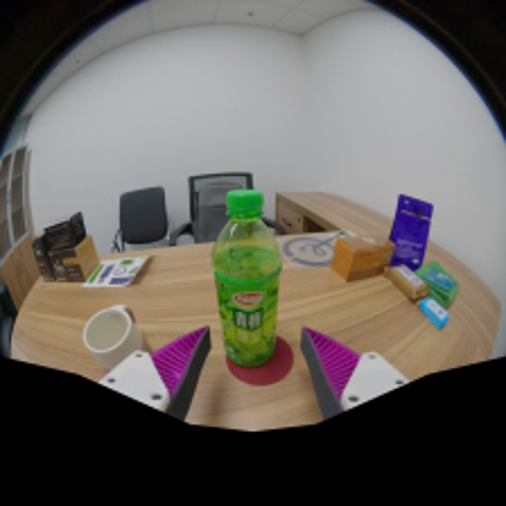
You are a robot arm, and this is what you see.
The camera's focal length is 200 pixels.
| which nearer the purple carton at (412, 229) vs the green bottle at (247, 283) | The green bottle. |
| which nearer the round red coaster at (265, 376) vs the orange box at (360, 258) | The round red coaster. |
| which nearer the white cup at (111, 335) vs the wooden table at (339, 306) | The white cup. |
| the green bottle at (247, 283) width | 54 mm. |
